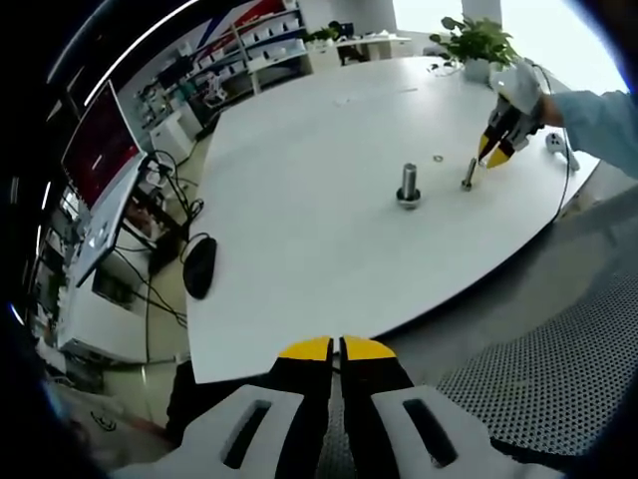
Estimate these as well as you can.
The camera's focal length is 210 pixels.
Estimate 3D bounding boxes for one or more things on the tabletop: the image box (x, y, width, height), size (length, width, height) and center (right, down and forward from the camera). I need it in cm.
small metal bolt: [396, 164, 25, 46]; [3.4, 2.4, 6.8]; [12.4, -7.0, 26.8] cm

